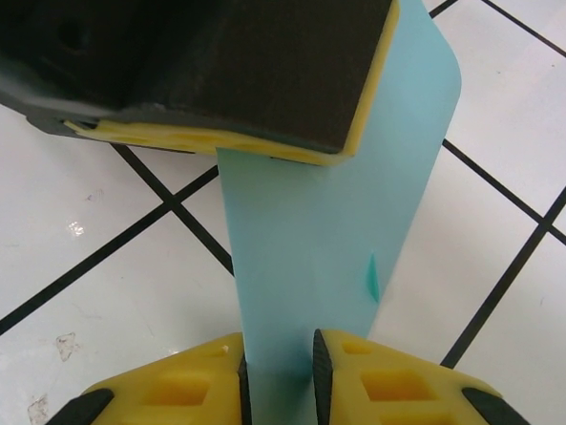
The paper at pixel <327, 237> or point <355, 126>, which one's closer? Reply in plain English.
Point <355, 126> is closer to the camera.
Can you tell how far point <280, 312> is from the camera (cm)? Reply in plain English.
I'd say 11.4 cm.
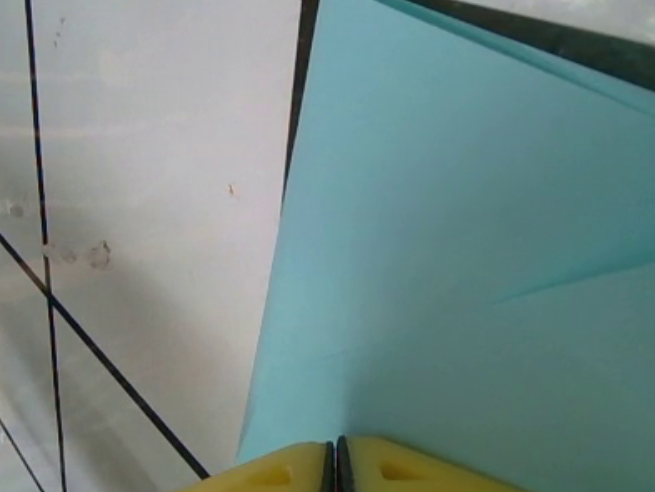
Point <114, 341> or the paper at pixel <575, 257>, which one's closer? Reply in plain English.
The paper at pixel <575, 257> is closer to the camera.
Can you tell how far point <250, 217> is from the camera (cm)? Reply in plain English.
I'd say 10.4 cm.
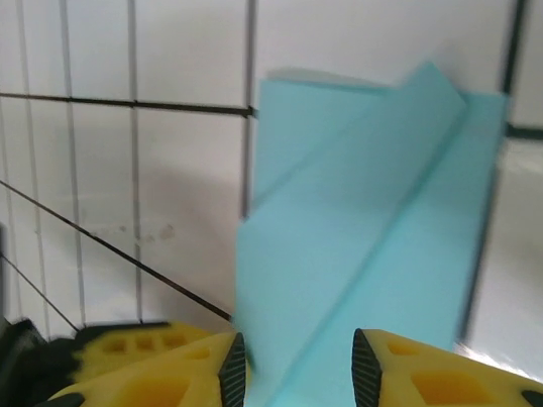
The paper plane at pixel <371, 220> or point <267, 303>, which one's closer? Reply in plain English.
The paper plane at pixel <371, 220> is closer to the camera.
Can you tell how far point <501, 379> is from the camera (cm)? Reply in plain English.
I'd say 6.4 cm.
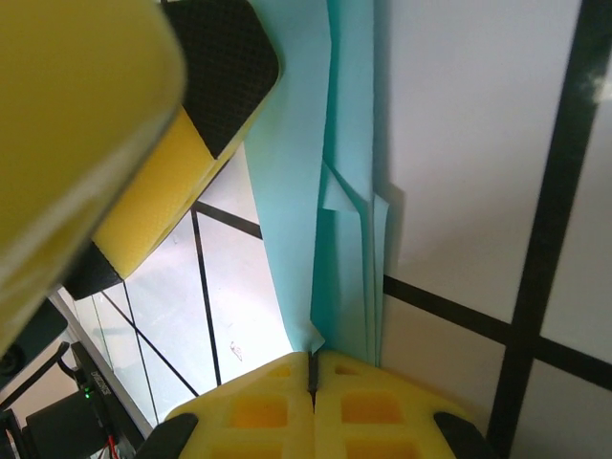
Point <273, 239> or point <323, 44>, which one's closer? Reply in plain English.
Point <323, 44> is closer to the camera.
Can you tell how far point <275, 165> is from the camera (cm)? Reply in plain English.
I'd say 7.8 cm.
